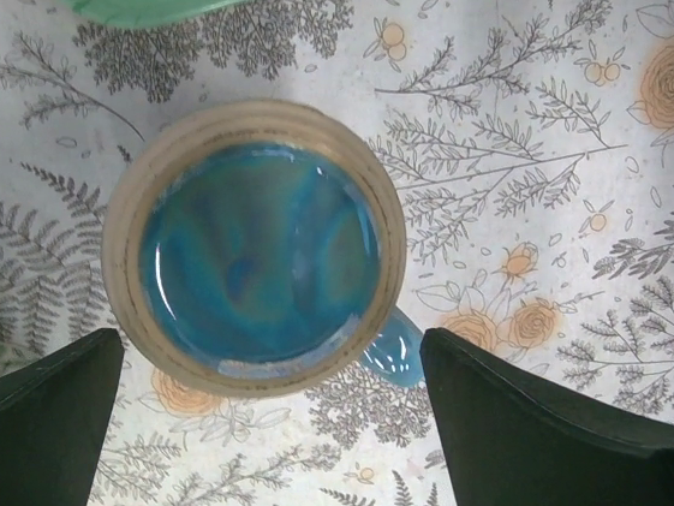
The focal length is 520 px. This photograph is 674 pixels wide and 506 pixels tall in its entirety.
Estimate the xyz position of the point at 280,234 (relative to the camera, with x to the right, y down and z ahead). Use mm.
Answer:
(-15, -5, 133)

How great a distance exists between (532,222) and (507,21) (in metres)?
0.100

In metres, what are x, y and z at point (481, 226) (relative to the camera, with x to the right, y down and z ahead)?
(0.073, -0.013, 0.276)

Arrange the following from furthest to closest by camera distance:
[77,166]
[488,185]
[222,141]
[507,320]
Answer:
[507,320] → [488,185] → [77,166] → [222,141]

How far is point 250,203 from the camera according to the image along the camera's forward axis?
130 mm

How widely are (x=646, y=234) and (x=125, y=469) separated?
311 millimetres

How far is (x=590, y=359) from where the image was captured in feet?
1.029

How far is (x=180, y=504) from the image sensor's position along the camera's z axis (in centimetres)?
27.2

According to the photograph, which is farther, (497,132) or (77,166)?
(497,132)

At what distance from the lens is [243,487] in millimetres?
279

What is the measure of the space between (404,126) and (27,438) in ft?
0.692

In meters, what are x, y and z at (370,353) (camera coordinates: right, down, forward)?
(0.011, 0.034, 0.175)

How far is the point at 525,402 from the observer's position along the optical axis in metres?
0.092

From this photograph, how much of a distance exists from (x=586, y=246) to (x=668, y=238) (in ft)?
0.165

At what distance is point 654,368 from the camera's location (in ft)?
1.070

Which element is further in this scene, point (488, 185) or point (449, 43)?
point (488, 185)

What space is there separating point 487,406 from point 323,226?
0.190 feet

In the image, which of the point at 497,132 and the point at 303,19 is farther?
the point at 497,132

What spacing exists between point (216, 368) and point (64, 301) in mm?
137

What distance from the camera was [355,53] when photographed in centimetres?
24.0

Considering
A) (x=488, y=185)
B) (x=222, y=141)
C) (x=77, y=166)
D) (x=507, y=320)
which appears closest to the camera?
(x=222, y=141)

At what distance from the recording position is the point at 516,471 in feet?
0.312

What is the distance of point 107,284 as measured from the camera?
13.0 centimetres
